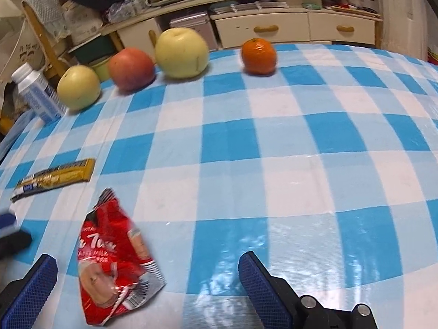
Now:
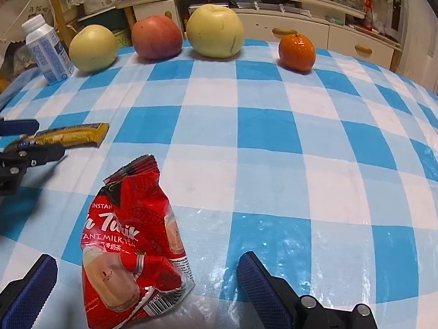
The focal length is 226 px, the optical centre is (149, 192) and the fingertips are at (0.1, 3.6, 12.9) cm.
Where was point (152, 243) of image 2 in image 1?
[125, 253]
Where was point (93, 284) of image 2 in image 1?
[85, 288]
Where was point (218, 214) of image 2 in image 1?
[183, 224]
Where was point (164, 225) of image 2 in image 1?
[129, 238]
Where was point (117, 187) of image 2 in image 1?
[95, 213]
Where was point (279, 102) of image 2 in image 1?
[241, 112]
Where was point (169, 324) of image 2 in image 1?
[146, 316]
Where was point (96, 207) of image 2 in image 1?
[85, 230]
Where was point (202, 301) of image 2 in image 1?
[172, 296]
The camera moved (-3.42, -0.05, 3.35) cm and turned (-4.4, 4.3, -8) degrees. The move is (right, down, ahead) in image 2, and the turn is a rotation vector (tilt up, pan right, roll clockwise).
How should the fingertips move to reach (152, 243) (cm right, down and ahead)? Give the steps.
Match in image 1: (125, 253)
Lens distortion: small
With the camera's turn undone = (125, 253) rotated by (4.4, -4.3, 8) degrees = (101, 230)
Disparity in x = 101 - 152 = -51 px
Pixels from centre = 101 - 149 = -48 px
Depth = (focal length × move right - pixels from centre × move ahead) / disparity = (226 × (-3.42) - (-48) × 3.35) / (-51) = (-772.92 - (-160.8)) / (-51) = -612.12 / (-51) = 12.0 cm
Right of the camera = (x - centre x) × depth / focal length = (152 - 149) × 12.0 / 226 = 0.2 cm
Down from the camera = (y - centre y) × depth / focal length = (243 - 192) × 12.0 / 226 = 2.7 cm
From the fingertips = (right, down, depth) - fingertips = (0.2, 2.7, 12.0) - (0.1, 3.6, 12.9) = (0.1, -0.9, -0.9) cm
If I closed now, would that point be between the fingertips? maybe
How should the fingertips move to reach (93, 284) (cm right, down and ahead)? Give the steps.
Match in image 1: (85, 288)
Lens distortion: too large to triangulate
Depth by eye ≈ 11.0 cm
Right of the camera ≈ -3.0 cm
Down from the camera ≈ 4.8 cm
From the fingertips = (right, down, depth) - fingertips = (-3.0, 4.8, 11.0) - (0.1, 3.6, 12.9) = (-3.1, 1.2, -1.9) cm
If I closed now, would that point be between the fingertips? maybe
